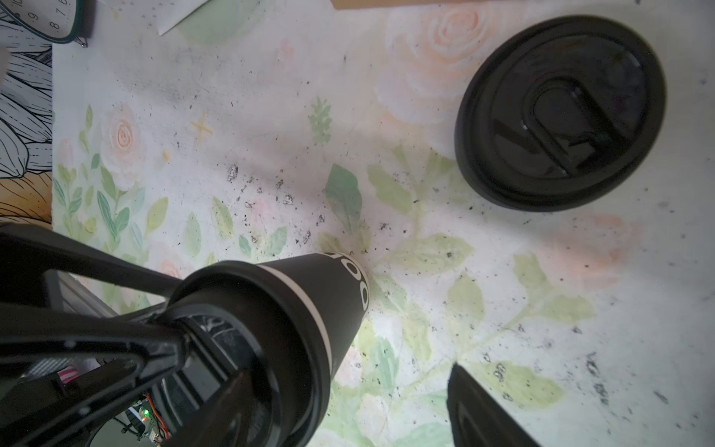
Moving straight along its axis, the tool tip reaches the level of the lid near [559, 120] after 7.0 cm.
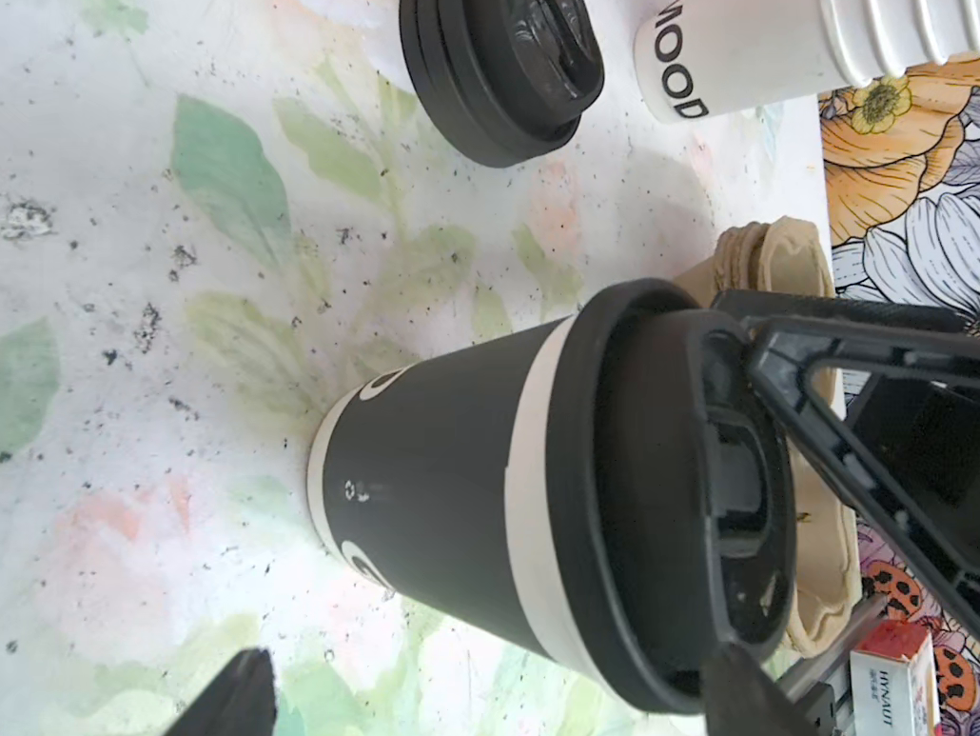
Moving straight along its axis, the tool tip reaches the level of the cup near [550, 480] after 3.7 cm.
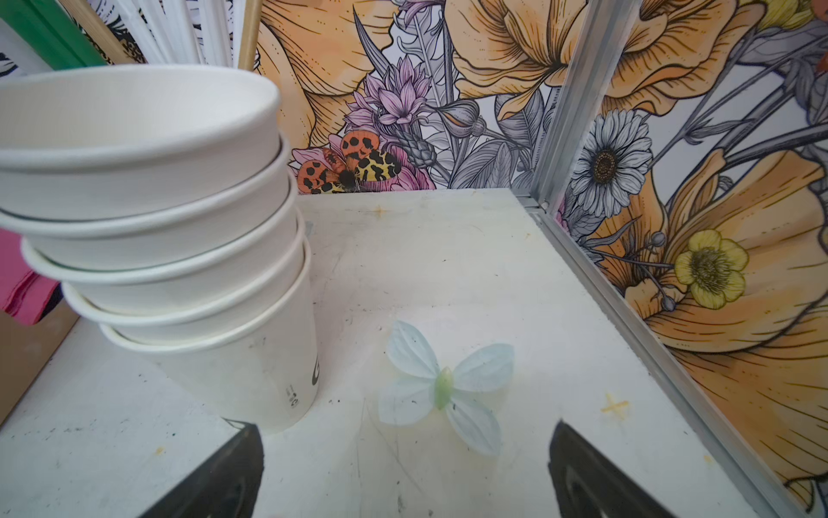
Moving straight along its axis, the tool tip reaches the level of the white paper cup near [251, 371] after 4.3 cm.
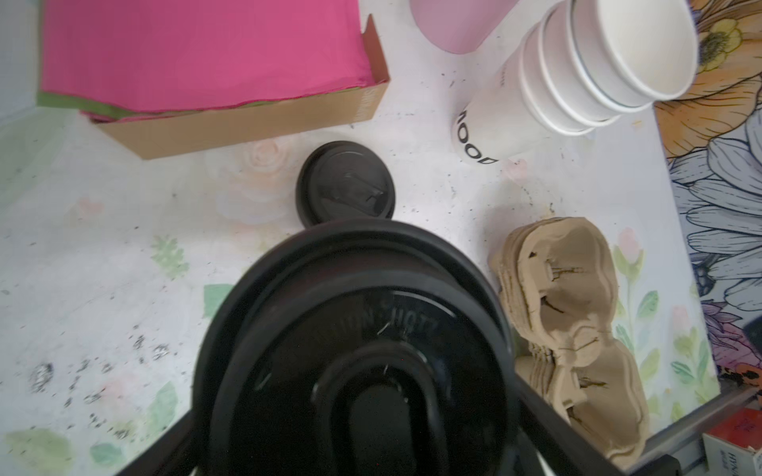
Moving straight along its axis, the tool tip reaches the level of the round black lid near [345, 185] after 15.4 cm.
